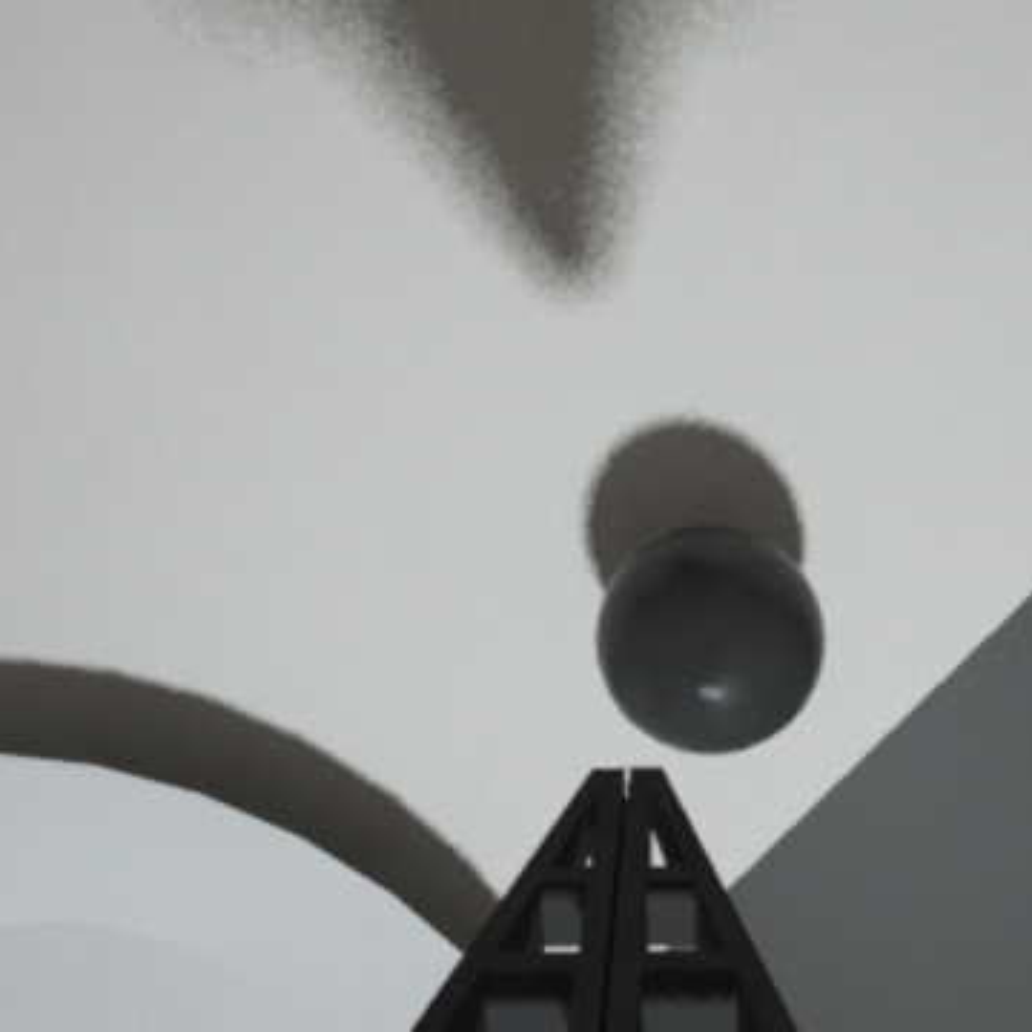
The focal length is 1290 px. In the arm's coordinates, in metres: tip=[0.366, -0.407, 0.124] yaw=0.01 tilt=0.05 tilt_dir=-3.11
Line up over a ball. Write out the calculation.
Ball: pixel (709, 640)
Going straight down, the gripper lands at: (656, 615)
Error right in the picture ~ 0.009 m
Error up in the picture ~ -0.003 m
Picture right, in the arm's axes = (cos(yaw), sin(yaw)) = (cos(0.01), sin(0.01)) = (1.000, 0.010)
Picture up, in the arm's axes = (-sin(yaw), cos(yaw)) = (-0.010, 1.000)
Move = error right * picture right + error up * picture up = 0.009 * (1.000, 0.010) + (-0.003) * (-0.010, 1.000) = (0.009, -0.003) m
Goal = tip + move = (0.366, -0.407) + (0.009, -0.003) = (0.375, -0.410) m
Length of the move = sqrt(0.009**2 + (-0.003)**2) = 0.009 m
Already lined up (within 0.02 m)? 0.009 < 0.02, so yes
